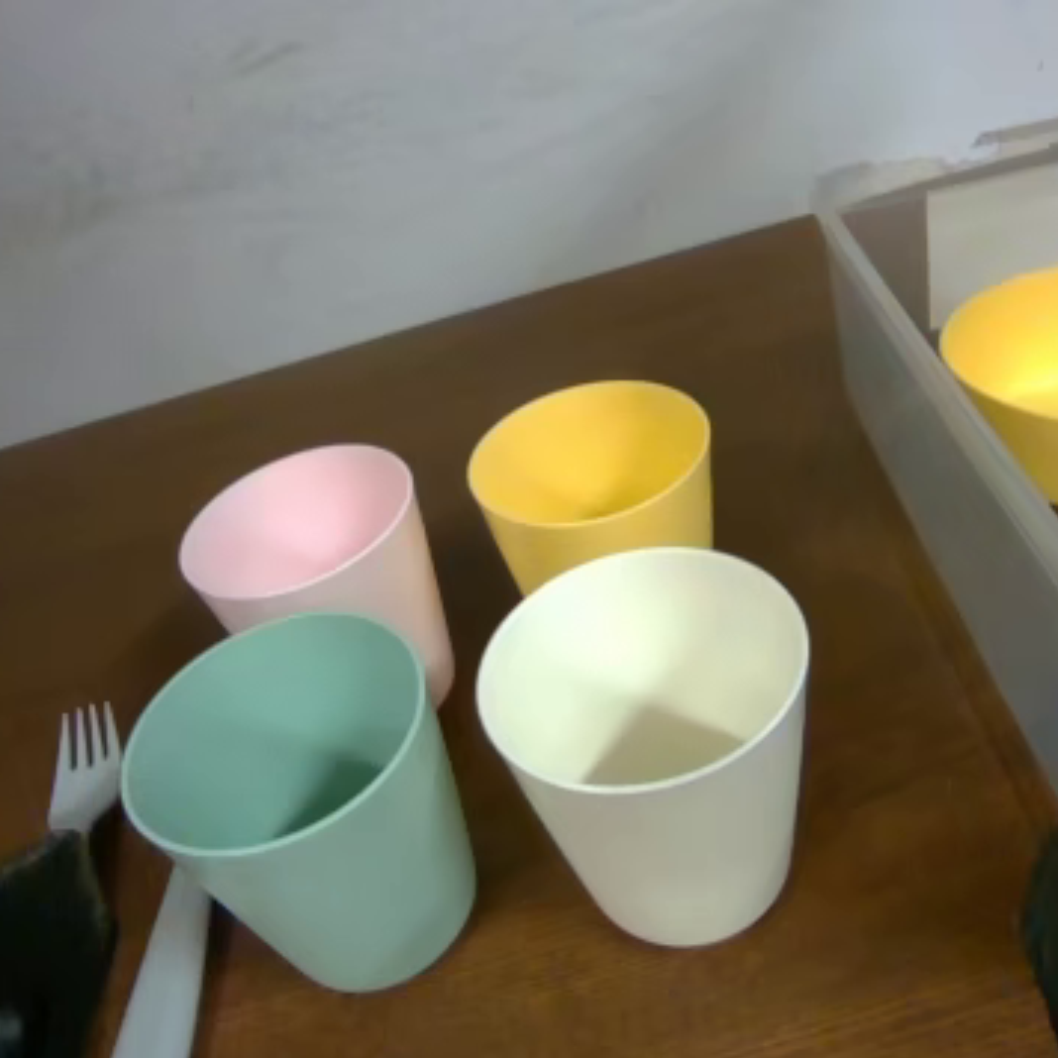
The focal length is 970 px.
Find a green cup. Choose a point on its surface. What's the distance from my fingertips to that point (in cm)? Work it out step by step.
Where the fingertips would meet: pixel (570, 879), depth ≈ 9.5 cm
Green cup: pixel (292, 800), depth ≈ 29.1 cm
Forward = object depth - fingertip depth = 29.1 - 9.5 = 19.6 cm
Right of the fingertips ≈ -8.6 cm
Down from the fingertips ≈ 4.6 cm
Distance = sqrt(forward^2 + right^2 + down^2) = sqrt(19.6^2 + (-8.6)^2 + 4.6^2) = 21.9 cm
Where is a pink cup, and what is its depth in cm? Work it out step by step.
Location: (307, 539)
Edges: (206, 506), (434, 584)
Apparent size = sqrt((434 - 206)^2 + (584 - 506)^2) = 241 px
Physical size ≈ 8.0 cm
Distance from the camera = focal length * physical size / apparent size = 970 * 8.0 / 241 = 32.2 cm
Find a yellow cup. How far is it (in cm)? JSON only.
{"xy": [589, 465], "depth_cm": 33.7}
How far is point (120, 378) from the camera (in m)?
0.59
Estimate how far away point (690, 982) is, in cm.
24.8
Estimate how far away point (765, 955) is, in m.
0.25
